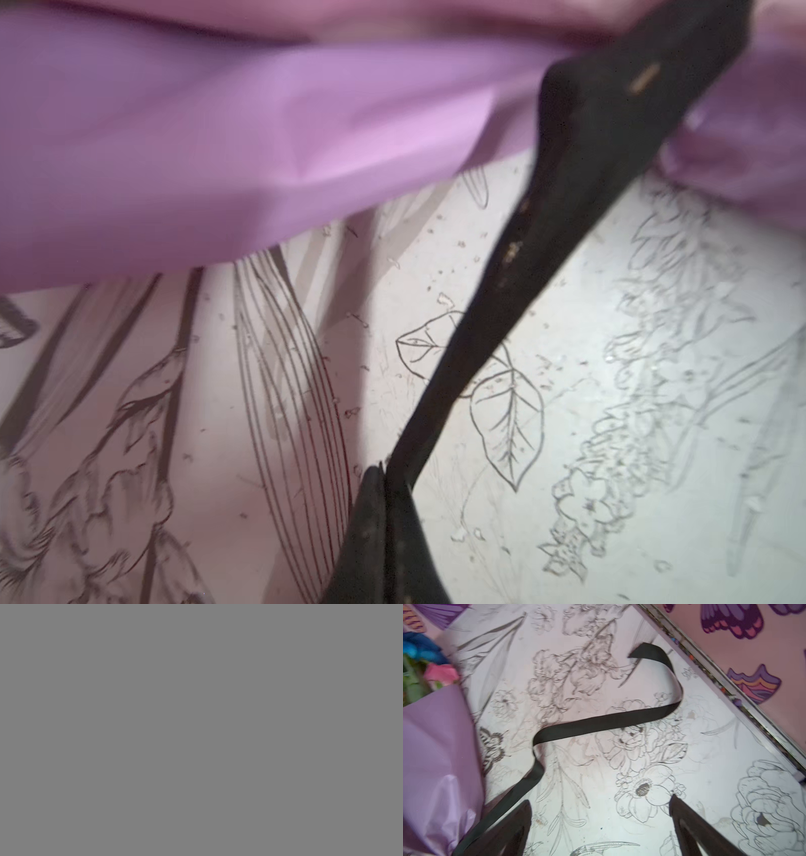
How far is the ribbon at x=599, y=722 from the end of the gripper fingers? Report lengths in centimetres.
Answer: 15.7 centimeters
